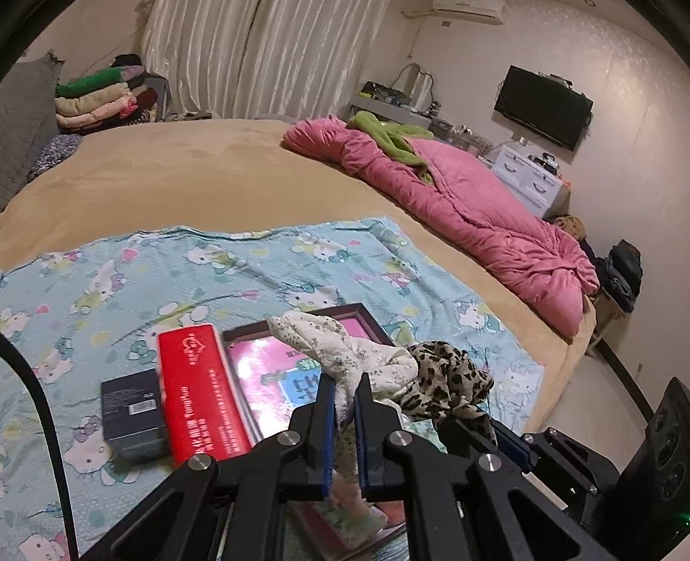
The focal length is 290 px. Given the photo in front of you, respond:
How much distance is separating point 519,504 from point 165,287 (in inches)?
19.89

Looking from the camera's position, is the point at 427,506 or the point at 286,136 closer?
the point at 427,506

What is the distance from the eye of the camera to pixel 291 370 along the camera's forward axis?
0.359 meters

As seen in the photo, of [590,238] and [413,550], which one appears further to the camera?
[590,238]

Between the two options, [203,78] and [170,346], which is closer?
[170,346]

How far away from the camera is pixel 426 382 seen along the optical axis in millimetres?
144

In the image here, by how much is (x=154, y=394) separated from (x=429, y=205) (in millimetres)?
831

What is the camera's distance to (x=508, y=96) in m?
1.766

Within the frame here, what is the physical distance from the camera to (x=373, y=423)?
83 mm

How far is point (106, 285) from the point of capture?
14.58 inches

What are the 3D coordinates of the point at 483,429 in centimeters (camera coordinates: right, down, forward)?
(7.4, 7.7, 12.5)

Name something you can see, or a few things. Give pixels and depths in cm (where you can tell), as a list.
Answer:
- white cloth (335, 343): 11.7 cm
- pleated white curtains (255, 45)

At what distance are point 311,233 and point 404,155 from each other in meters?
0.619

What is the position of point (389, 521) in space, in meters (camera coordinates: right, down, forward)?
(0.048, 0.252, 0.223)

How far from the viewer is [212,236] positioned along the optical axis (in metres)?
0.536

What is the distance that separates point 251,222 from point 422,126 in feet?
8.363

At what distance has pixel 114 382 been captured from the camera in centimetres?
22.0

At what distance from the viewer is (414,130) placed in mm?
1330
